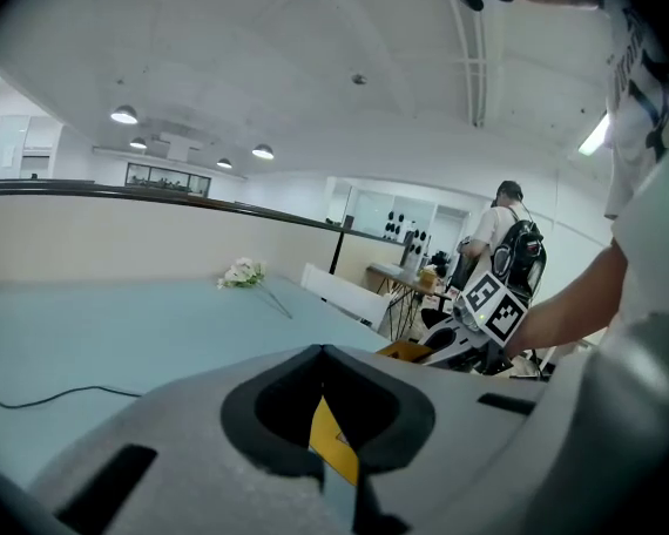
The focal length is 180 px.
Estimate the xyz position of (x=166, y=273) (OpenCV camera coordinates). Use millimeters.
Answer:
(-531, 28, 419)

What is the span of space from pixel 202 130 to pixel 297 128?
3.126 meters

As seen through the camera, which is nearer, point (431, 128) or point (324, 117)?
point (431, 128)

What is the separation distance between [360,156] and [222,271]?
146.13 inches

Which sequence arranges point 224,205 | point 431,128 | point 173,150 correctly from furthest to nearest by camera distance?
point 173,150
point 431,128
point 224,205

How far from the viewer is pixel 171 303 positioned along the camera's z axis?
1.126 feet

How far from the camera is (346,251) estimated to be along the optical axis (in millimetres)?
1259

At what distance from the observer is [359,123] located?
10.421 ft

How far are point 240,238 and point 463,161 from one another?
11.654ft

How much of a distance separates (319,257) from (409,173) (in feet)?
9.473

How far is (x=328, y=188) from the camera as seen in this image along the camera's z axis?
159.95 inches

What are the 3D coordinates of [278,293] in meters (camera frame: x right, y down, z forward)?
(-0.198, 0.096, 0.607)

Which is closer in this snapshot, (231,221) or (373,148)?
(231,221)

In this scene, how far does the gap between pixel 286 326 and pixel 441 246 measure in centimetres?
534.2

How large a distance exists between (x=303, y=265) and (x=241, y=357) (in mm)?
667

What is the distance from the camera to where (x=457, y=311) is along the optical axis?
265 mm

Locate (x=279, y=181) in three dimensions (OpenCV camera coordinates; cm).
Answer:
(-159.9, -257.9, 473.5)

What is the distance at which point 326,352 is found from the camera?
102 millimetres

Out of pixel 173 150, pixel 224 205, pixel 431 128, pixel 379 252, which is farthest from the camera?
pixel 173 150

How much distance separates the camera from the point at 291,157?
4.128m

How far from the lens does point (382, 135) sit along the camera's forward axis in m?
3.011

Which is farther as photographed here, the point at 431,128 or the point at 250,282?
the point at 431,128

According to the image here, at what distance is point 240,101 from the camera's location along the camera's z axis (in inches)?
107.24
